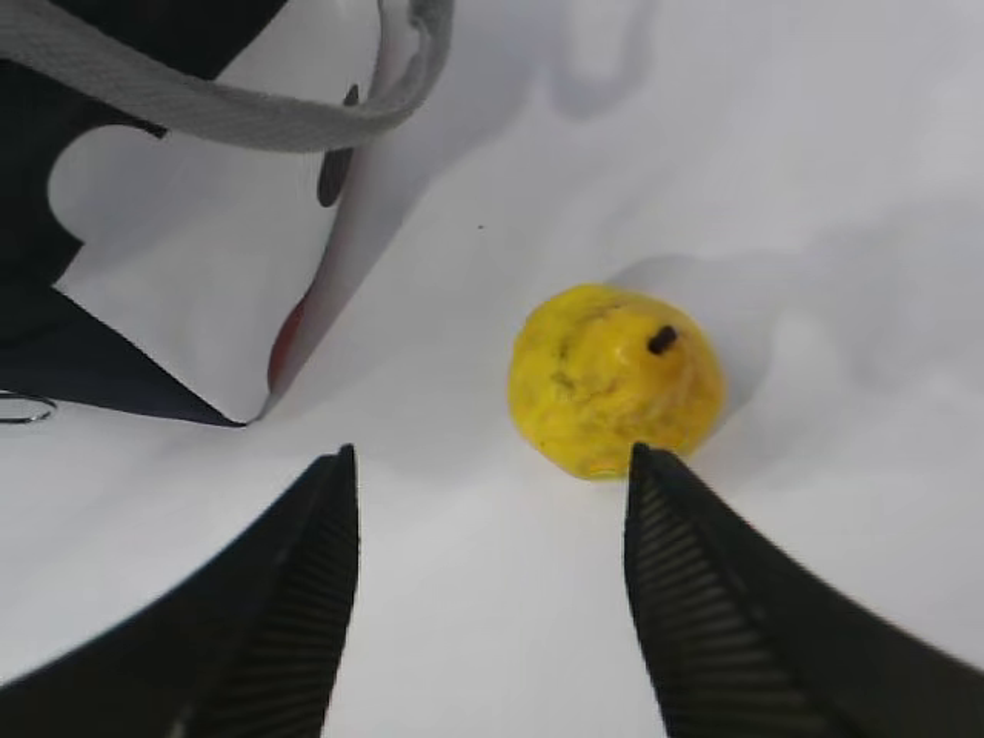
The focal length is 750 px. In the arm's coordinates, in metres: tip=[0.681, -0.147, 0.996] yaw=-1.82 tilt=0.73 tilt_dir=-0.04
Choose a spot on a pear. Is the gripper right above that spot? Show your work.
Pear: pixel (612, 382)
Going straight down, the gripper lands at: (565, 535)
Offset right in the picture ≈ 0.021 m
Offset up in the picture ≈ 0.040 m
Picture right, in the arm's axes = (cos(yaw), sin(yaw)) = (cos(-1.82), sin(-1.82)) = (-0.247, -0.969)
Picture up, in the arm's axes = (-sin(yaw), cos(yaw)) = (0.969, -0.247)
Move = offset right × picture right + offset up × picture up = 0.021 × (-0.247, -0.969) + 0.040 × (0.969, -0.247) = (0.034, -0.030) m
Goal = tip + move = (0.681, -0.147) + (0.034, -0.030) = (0.715, -0.177) m
Length of the move = √(0.034² + (-0.030)²) = 0.045 m
Lined up (within 0.02 m)? 0.045 ≥ 0.02, so no
